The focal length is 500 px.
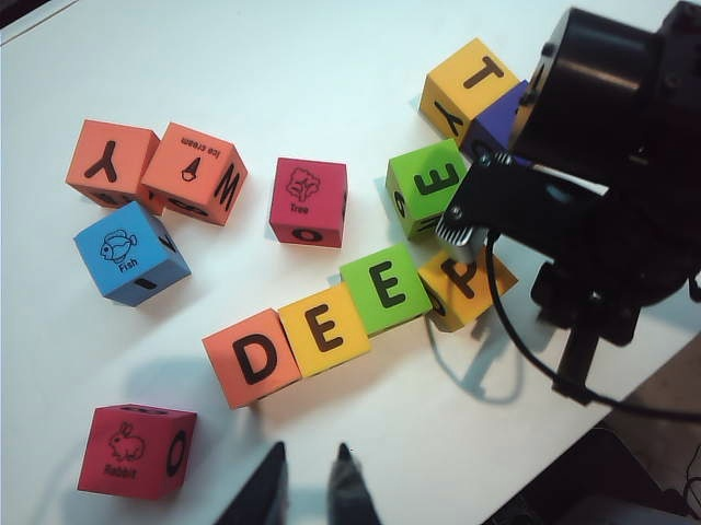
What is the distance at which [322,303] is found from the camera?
0.34 meters

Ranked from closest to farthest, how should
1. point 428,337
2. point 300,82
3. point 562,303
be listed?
point 562,303 < point 428,337 < point 300,82

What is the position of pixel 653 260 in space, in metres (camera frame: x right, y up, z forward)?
(0.140, 0.001, 0.238)

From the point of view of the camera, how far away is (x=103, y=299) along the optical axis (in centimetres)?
38.8

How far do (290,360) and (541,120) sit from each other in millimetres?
216

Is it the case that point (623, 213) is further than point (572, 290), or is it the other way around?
point (572, 290)

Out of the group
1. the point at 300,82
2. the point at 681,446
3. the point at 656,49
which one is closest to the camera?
the point at 656,49

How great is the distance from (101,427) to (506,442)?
279 millimetres

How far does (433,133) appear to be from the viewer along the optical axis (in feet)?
1.38

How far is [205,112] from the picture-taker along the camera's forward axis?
0.42 m

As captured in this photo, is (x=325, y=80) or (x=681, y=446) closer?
(x=325, y=80)

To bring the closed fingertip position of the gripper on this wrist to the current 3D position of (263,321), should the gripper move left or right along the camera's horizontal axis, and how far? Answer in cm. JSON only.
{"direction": "left", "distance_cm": 5.6}

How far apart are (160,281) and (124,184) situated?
74 mm

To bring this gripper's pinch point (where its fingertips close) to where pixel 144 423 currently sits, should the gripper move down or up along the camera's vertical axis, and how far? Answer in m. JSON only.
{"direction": "down", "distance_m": 0.065}

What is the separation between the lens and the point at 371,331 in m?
0.34

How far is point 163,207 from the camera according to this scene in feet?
1.32

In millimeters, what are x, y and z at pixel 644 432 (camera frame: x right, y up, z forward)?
(615, -366, 1080)

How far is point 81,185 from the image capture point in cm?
35.6

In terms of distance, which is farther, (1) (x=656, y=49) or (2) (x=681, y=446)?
(2) (x=681, y=446)

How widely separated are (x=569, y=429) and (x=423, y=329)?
0.13 meters

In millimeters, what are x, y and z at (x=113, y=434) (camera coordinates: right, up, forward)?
(-157, -109, 319)

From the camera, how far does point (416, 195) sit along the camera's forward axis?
0.36m

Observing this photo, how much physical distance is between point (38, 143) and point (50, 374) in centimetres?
19.1

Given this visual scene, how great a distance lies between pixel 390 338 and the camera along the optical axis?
383 mm

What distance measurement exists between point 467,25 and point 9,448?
502mm

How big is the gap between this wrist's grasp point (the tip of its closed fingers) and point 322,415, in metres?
0.29

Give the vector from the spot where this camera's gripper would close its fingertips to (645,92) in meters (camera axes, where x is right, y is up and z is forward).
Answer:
(0.110, 0.098, 0.081)
